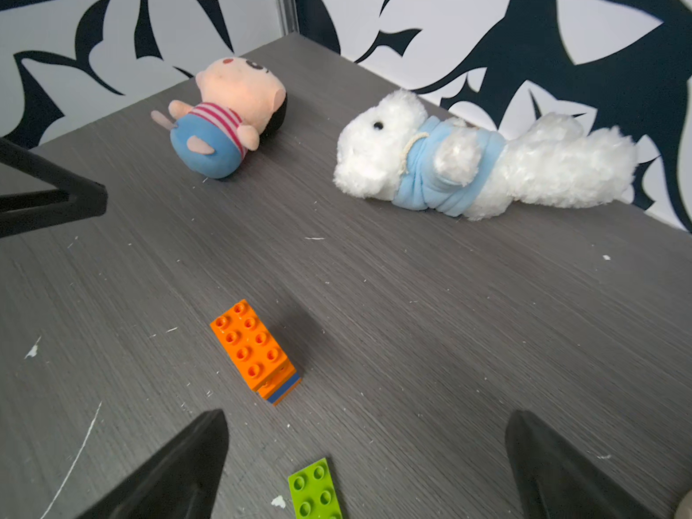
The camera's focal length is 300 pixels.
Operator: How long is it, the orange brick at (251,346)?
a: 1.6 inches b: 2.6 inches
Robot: b
